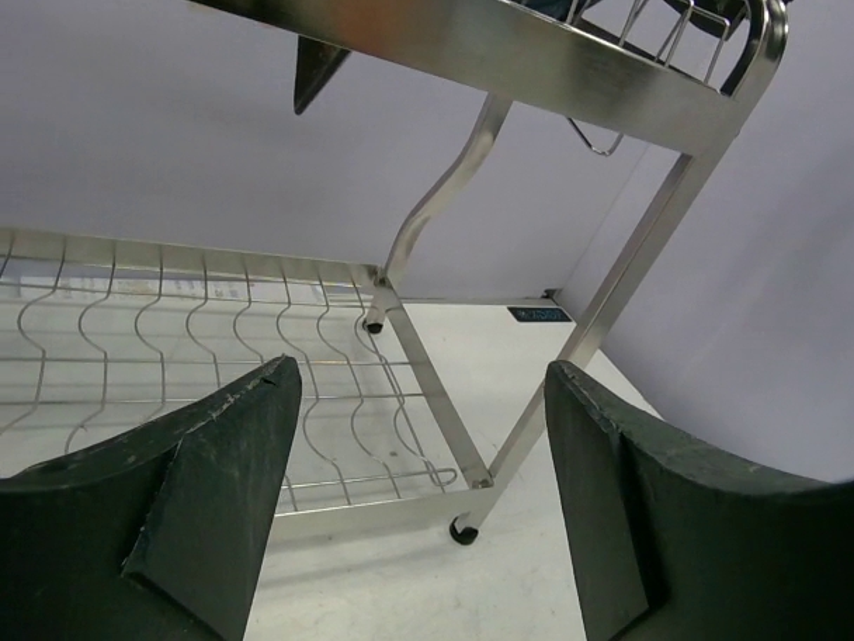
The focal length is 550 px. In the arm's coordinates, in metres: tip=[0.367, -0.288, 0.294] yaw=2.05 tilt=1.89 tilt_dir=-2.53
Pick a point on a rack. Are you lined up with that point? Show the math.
Rack: at (122, 331)
Spot straight below the gripper: below the image
Gap right in the image ≈ -0.194 m
Gap up in the image ≈ 0.289 m
Image right, in the arm's axes = (cos(yaw), sin(yaw)) = (cos(2.05), sin(2.05)) = (-0.461, 0.887)
Image up, in the arm's axes = (-sin(yaw), cos(yaw)) = (-0.887, -0.461)
Move = gap right × image right + gap up × image up = -0.194 × (-0.461, 0.887) + 0.289 × (-0.887, -0.461) = (-0.167, -0.305) m
Target = tip + move = (0.367, -0.288) + (-0.167, -0.305) = (0.200, -0.593) m
Distance to move = √((-0.167)² + (-0.305)²) = 0.348 m
Lined up (within 0.02 m)? 0.348 ≥ 0.02, so no
